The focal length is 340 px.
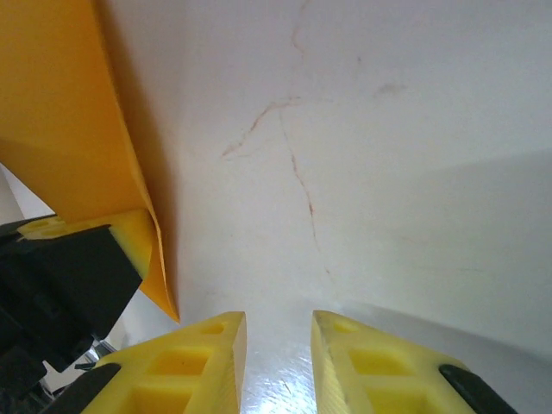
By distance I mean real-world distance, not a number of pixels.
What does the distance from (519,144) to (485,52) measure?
0.019 m

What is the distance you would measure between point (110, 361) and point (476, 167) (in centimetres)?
8.6

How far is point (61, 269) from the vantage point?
148mm

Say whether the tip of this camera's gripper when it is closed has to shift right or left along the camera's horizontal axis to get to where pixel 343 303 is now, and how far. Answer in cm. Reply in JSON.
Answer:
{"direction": "right", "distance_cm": 2.3}

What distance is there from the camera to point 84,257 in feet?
0.509

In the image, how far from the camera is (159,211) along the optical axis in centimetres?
19.6

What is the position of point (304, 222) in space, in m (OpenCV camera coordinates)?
(0.010, 0.005, 0.117)

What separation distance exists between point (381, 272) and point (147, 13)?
13.2 cm

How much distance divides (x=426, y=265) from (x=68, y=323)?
6.21 inches

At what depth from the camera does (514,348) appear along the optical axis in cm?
8.3

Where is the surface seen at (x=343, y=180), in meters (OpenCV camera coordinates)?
(0.020, -0.008, 0.099)

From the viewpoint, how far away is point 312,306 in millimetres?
131

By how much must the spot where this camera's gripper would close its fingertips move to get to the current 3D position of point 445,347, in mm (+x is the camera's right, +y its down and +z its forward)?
(48, 6, 2)

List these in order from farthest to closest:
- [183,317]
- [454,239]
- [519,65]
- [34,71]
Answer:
[183,317], [34,71], [454,239], [519,65]

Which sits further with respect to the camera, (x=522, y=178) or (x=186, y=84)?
(x=186, y=84)

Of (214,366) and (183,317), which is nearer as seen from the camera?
(214,366)

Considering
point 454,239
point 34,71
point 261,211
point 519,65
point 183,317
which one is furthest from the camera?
point 183,317

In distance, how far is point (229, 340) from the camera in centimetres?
7.3

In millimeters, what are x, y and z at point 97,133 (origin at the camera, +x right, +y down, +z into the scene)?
(-89, -37, 169)

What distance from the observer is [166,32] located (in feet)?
0.431

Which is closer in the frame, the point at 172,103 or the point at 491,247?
the point at 491,247

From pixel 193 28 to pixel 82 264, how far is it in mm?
113

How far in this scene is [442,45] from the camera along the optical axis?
0.070m

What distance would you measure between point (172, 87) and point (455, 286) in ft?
0.416

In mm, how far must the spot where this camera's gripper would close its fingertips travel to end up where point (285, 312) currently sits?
52

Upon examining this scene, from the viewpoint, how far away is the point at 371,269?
0.104 m

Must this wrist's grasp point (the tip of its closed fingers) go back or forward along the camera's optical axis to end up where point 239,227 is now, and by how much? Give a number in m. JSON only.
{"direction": "forward", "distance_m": 0.051}
